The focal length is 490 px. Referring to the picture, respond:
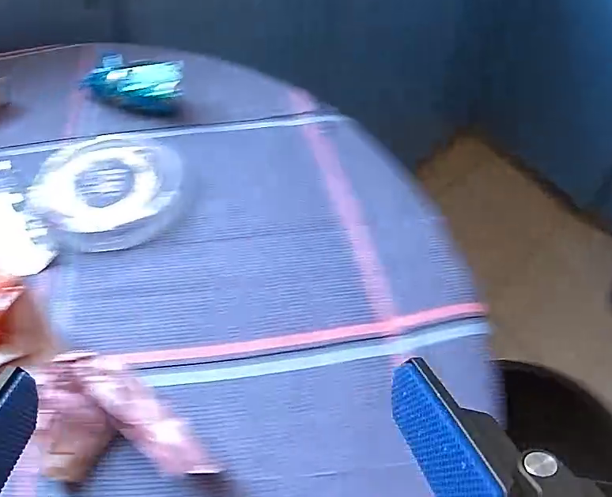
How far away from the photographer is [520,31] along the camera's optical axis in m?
1.162

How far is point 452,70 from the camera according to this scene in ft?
3.707

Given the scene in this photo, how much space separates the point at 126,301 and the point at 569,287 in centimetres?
116.0

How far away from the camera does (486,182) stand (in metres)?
1.320

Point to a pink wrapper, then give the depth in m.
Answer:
(112, 416), 0.155 m

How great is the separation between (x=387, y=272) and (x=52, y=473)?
0.582ft

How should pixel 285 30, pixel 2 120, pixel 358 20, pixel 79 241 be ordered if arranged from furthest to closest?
1. pixel 358 20
2. pixel 285 30
3. pixel 2 120
4. pixel 79 241

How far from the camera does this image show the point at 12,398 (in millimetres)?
87

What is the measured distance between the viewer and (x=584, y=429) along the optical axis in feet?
0.941

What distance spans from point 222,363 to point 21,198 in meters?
0.159

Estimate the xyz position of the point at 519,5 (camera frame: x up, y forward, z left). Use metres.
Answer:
(0.640, 1.121, -0.615)

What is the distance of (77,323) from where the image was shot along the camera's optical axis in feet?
0.660

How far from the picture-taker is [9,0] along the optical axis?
397 mm

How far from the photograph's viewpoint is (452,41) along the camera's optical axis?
1046 mm

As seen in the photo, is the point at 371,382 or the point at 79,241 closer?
the point at 371,382

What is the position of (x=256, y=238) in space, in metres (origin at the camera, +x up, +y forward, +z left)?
(0.005, 0.249, 0.025)

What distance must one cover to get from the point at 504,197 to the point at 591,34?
0.517m

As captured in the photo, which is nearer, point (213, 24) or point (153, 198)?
point (153, 198)

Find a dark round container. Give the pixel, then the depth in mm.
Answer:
(563, 432), 303 mm
